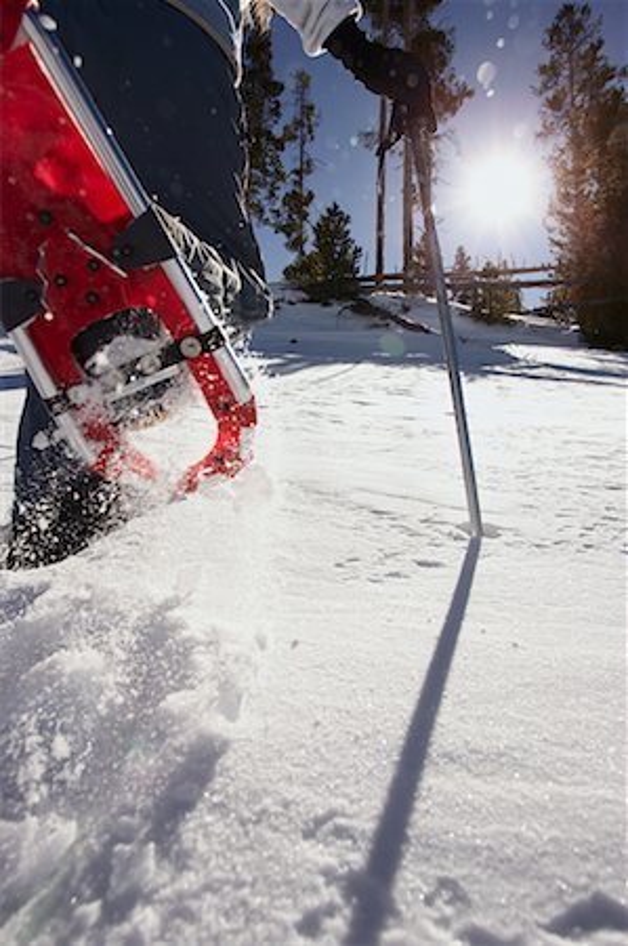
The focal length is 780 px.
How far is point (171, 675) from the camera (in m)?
0.984
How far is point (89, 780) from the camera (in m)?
0.851
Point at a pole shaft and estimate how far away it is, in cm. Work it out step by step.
Location: (444, 316)
Opposite edges: (414, 122), (477, 535)
Size in the image = √((477 − 414)² + (535 − 122)²) = 418 px
True size ≈ 88.0 cm
Depth = focal length × true size / size in the image = 780 × 88.0 / 418 = 164.2 cm
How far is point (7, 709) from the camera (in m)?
0.923
